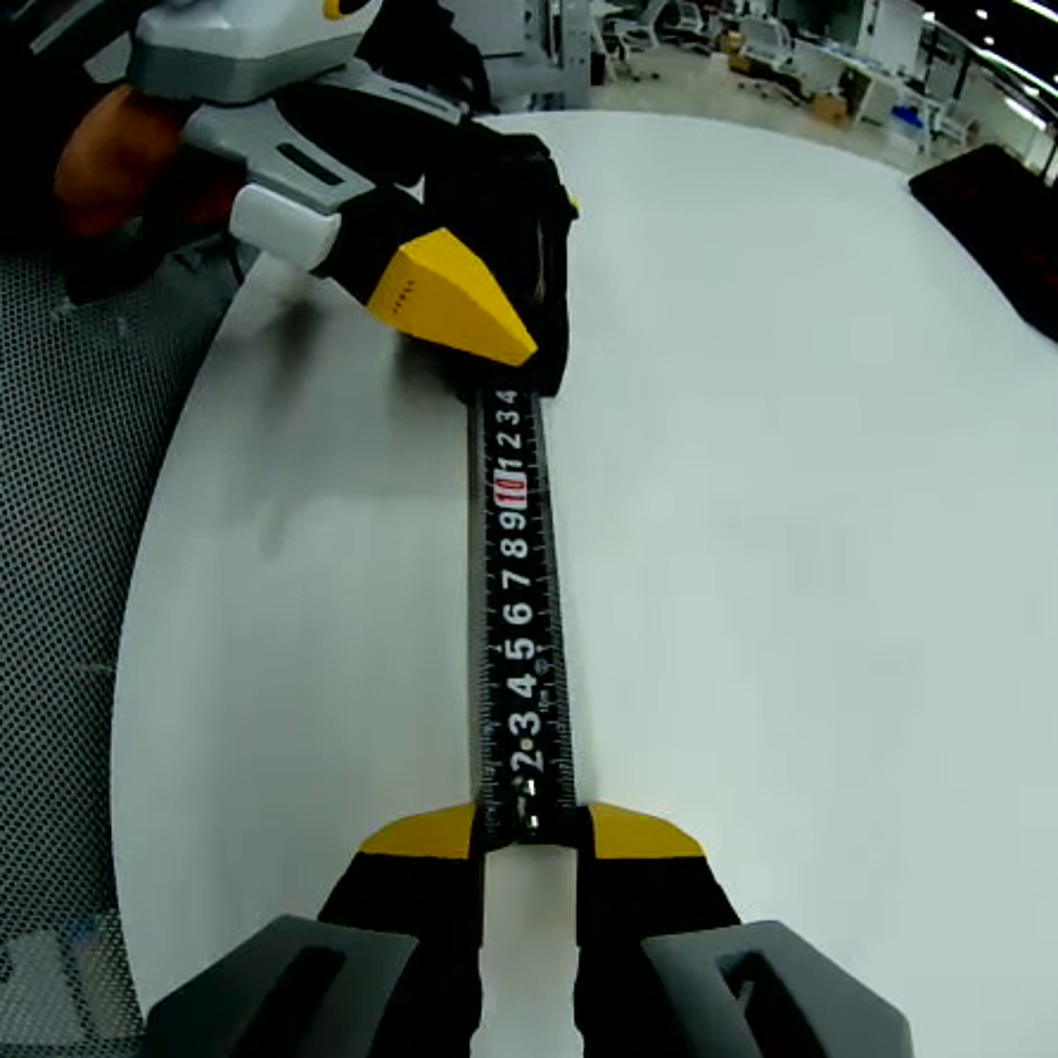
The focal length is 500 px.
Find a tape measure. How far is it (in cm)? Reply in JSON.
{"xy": [530, 800], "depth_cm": 10.6}
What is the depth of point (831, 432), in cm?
16.5
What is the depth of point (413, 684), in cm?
13.8
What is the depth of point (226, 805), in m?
0.124
